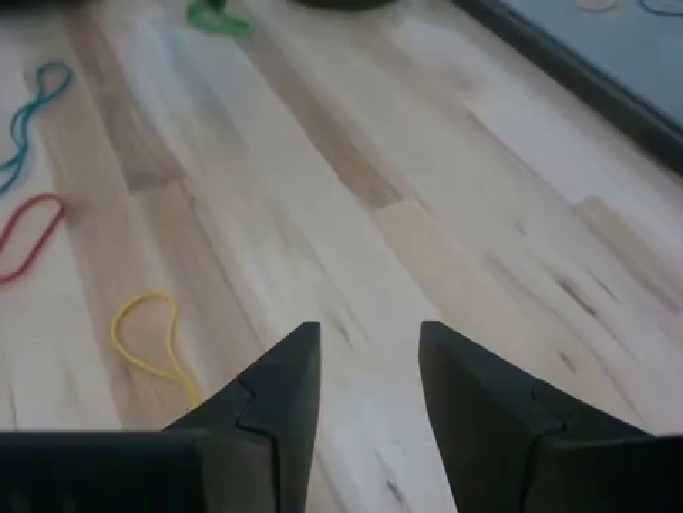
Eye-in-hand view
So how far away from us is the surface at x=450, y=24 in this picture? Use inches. 17.7 inches.
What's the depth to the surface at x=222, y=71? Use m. 0.386 metres.
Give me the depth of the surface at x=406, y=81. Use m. 0.393 metres.
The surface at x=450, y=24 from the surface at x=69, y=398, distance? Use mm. 441 millimetres.
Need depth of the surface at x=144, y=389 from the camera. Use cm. 23.0 centimetres.
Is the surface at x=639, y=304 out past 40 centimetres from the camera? Nope.
